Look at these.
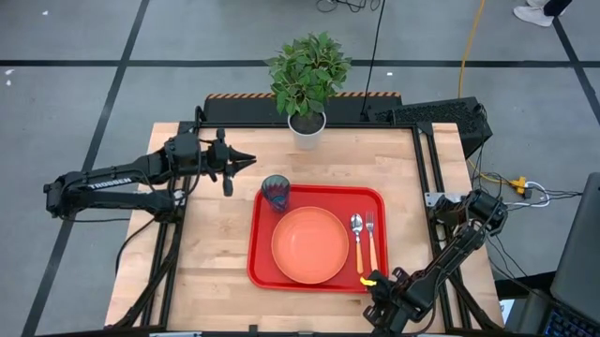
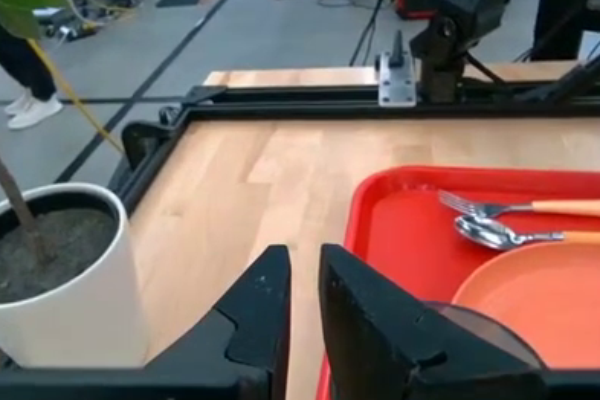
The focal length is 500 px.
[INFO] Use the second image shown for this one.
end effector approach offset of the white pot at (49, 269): 222 millimetres
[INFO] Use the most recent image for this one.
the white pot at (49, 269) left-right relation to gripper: left
